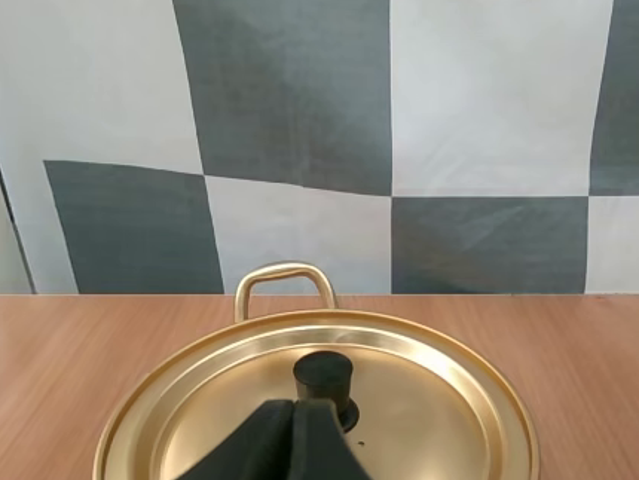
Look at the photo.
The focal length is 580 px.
Query: Depth-wise, how much farther is pixel [23, 174] than pixel [164, 43]?
Result: 9.5 cm
Query: Range to pixel [388, 296]?
Result: 45.6 cm
Query: In terms of distance to the camera, which is greater: pixel [36, 125] or pixel [443, 311]?
Result: Pixel [36, 125]
Query: how about pixel [64, 60], is it farther than 20 cm from the camera
Result: Yes
Query: Distance of pixel [599, 308] from the lens?
Result: 42.7 cm
Query: Please compute the straight-line distance between pixel [443, 311] and pixel [164, 43].
Result: 28.9 cm
Query: Determine the distance from pixel [64, 60] to pixel [388, 296].
Result: 31.7 cm
